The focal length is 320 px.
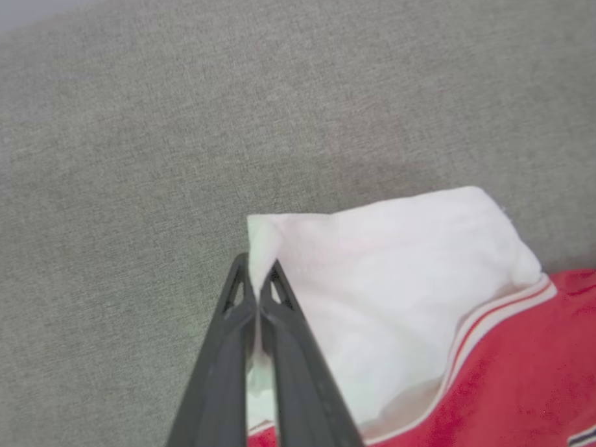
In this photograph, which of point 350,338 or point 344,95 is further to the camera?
point 344,95

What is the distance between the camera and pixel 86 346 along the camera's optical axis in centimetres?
17.5

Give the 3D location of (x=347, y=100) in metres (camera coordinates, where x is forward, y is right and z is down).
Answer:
(0.199, 0.030, -0.076)

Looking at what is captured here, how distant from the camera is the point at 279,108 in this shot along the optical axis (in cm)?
19.4

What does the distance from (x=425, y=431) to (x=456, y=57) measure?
0.723 feet

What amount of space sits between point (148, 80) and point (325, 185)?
12.9 cm

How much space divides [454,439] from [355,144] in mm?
170

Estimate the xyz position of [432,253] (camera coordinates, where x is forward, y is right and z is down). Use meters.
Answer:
(0.169, 0.066, 0.015)

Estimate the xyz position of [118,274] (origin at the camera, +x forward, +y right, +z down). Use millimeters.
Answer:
(178, -106, 30)

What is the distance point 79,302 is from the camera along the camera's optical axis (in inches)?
6.92

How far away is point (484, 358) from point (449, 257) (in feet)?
0.202

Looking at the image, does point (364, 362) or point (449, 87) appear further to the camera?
point (449, 87)

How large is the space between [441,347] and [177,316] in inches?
5.65

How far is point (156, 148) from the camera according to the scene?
7.29 inches

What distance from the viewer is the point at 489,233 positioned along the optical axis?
0.175 metres

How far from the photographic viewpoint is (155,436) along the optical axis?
0.177 meters

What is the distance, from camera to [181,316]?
0.180m

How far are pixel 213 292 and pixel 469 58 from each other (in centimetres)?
21.5

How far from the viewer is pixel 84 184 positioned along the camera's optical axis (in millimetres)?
180

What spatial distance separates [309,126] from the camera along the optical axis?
194 mm
